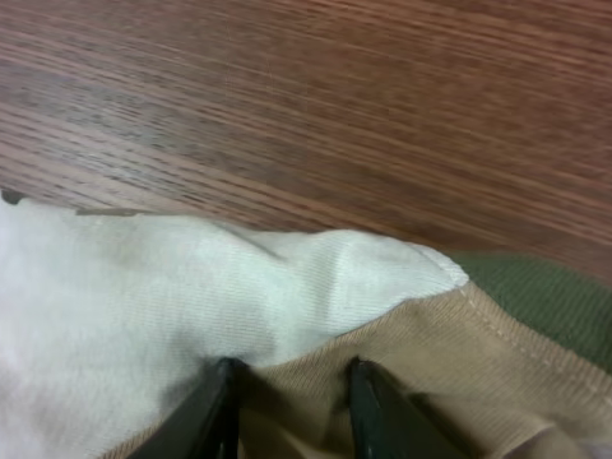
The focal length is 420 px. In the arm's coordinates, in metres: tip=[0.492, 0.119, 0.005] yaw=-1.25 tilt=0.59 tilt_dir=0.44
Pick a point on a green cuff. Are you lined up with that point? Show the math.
Green cuff: at (597, 323)
Where the gripper would land: (305, 372)
Gap right in the picture: about 0.072 m
Gap up in the picture: about 0.013 m
Picture right, in the arm's axes = (cos(yaw), sin(yaw)) = (cos(-1.25), sin(-1.25)) = (0.315, -0.949)
Picture up, in the arm's axes = (-sin(yaw), cos(yaw)) = (0.949, 0.315)
Move = gap right * picture right + gap up * picture up = 0.072 * (0.315, -0.949) + 0.013 * (0.949, 0.315) = (0.035, -0.064) m
New position = tip + move = (0.492, 0.119) + (0.035, -0.064) = (0.527, 0.055) m
Distance to move = sqrt(0.035^2 + (-0.064)^2) = 0.073 m
Lined up (within 0.02 m)? 0.073 >= 0.02, so no
